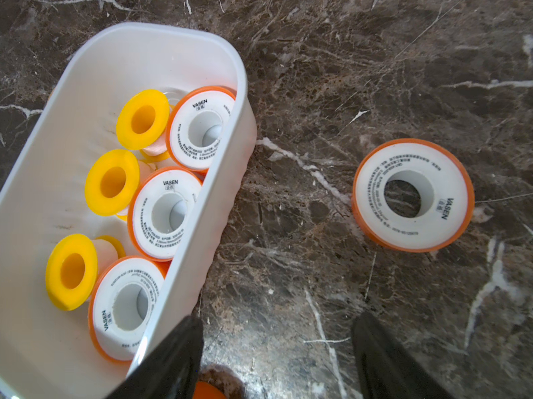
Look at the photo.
**A curtain drawn sideways across the camera's view hides the yellow spool seen at 81,256 sooner than the sealing tape spool seen at 414,161. Was it drawn from the left or right?**
left

**Which side of the sealing tape spool seen at 414,161 is its near side to the gripper, left or right, as the camera sees it?**
left

**Suppose the yellow spool seen at 81,256 were carried across to the other side of the gripper. Would the gripper then be to the left of it, as the camera sees it?**
yes

